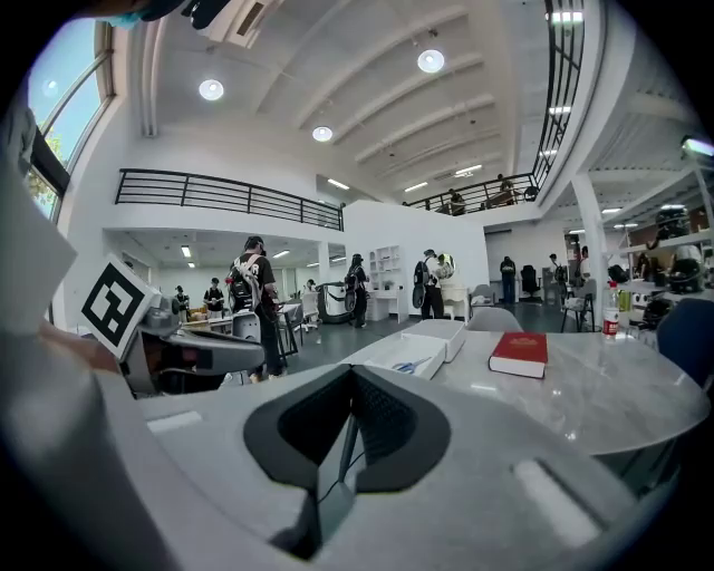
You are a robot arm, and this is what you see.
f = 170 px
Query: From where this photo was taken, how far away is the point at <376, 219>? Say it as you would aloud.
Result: four hundred twenty-nine centimetres
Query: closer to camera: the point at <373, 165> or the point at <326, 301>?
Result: the point at <326, 301>
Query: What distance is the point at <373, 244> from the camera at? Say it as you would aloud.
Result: four hundred forty centimetres
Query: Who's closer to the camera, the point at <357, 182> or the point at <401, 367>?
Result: the point at <401, 367>
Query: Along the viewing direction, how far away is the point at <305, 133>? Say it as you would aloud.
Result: four hundred thirty-one centimetres
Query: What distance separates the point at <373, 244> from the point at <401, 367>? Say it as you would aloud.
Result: four hundred thirteen centimetres
